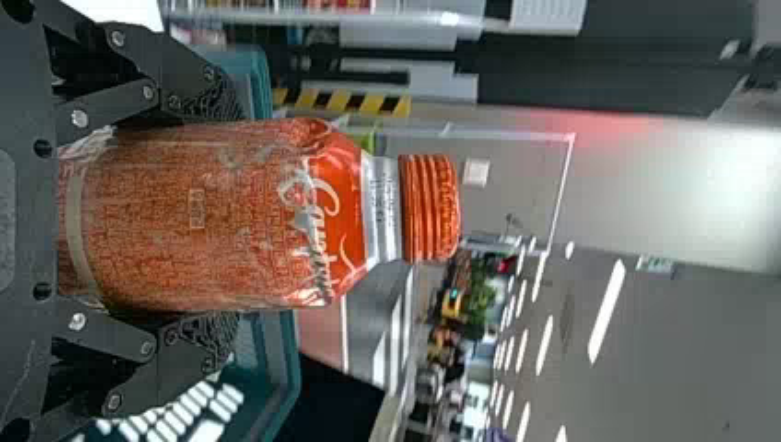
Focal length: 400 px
> If someone pokes the left side of the ribbed red-orange cap near (x=426, y=170) from the camera's perspective, does it slide farther or closer with respect to the orange bottle near (x=242, y=216)?
Farther
> Which is horizontally closer to the right edge of the image, the ribbed red-orange cap near (x=426, y=170) or the orange bottle near (x=242, y=216)?
The ribbed red-orange cap
